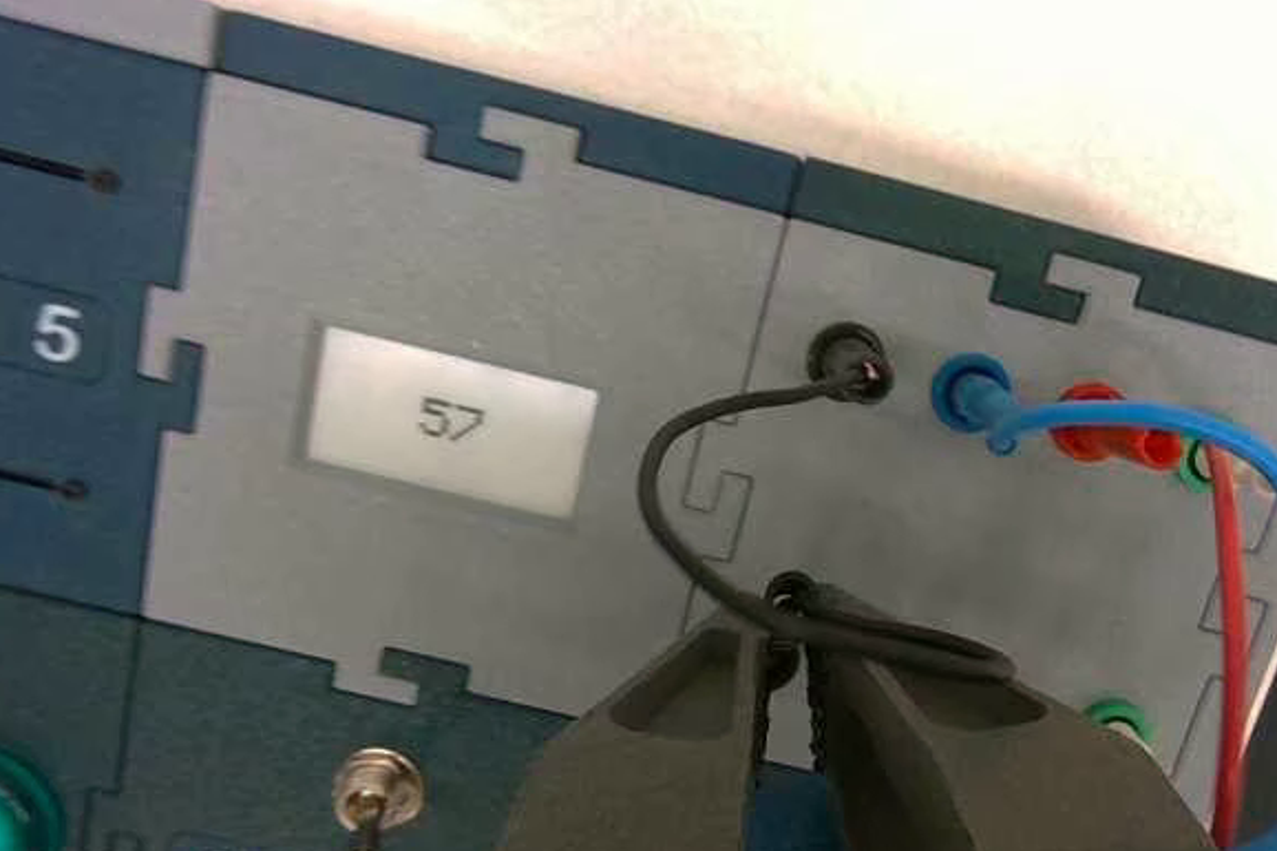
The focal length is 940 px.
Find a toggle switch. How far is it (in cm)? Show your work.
Position in the image: (376, 779)
Endpoints: (338, 819), (423, 804)
Size in the image = √((423 − 338)² + (819 − 804)²) = 86 px
Actual size ≈ 1.5 cm
Depth = focal length × actual size ÷ size in the image = 940 × 1.5 ÷ 86 = 16.4 cm
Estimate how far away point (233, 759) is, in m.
0.181
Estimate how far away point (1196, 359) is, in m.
0.165
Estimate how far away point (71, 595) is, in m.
0.174
